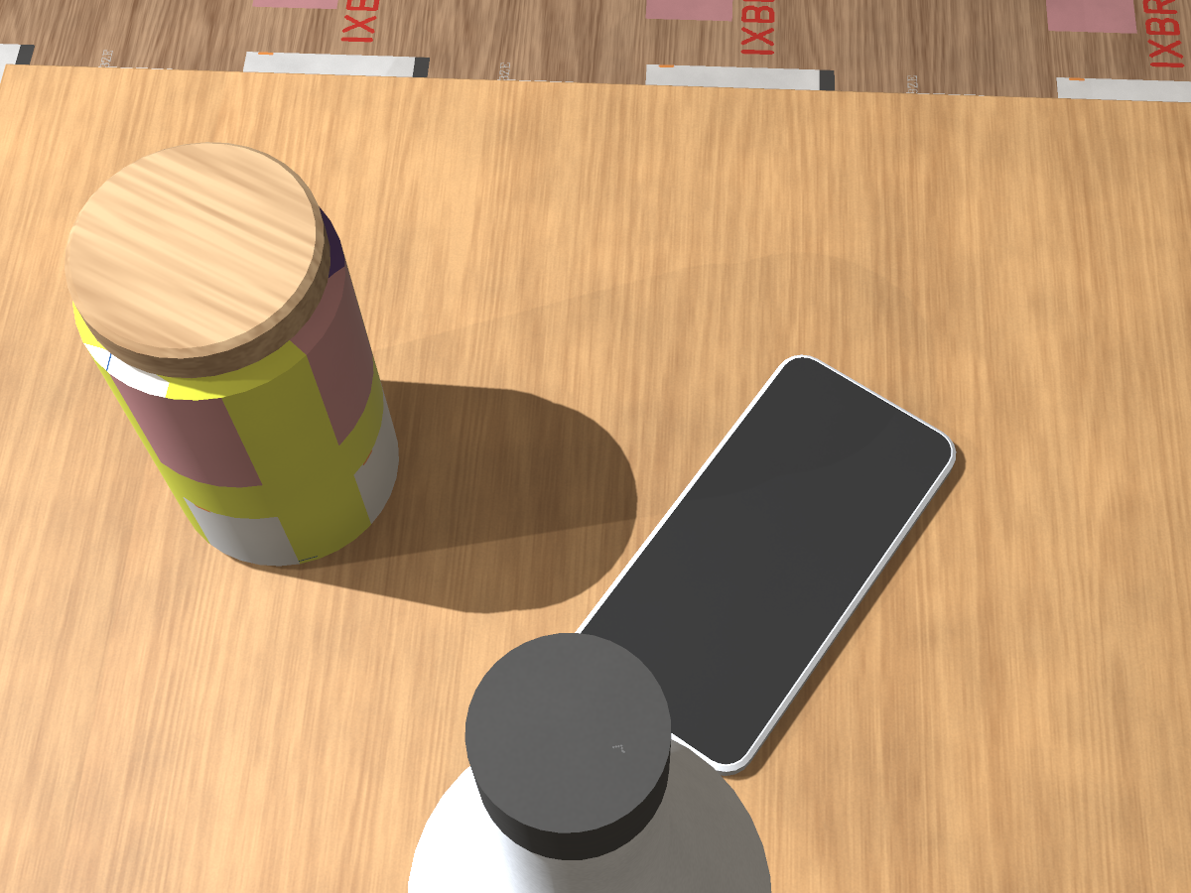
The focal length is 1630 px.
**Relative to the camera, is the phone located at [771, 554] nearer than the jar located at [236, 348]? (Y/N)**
N

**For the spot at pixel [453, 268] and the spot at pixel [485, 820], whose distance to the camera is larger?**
spot at pixel [453, 268]

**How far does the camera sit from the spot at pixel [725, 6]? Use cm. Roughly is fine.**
150

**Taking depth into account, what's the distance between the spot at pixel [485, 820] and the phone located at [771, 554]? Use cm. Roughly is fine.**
28

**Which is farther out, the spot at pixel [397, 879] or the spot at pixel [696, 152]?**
spot at pixel [696, 152]

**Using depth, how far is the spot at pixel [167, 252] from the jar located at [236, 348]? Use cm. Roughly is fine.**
4

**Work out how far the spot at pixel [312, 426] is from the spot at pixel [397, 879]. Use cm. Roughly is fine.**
15

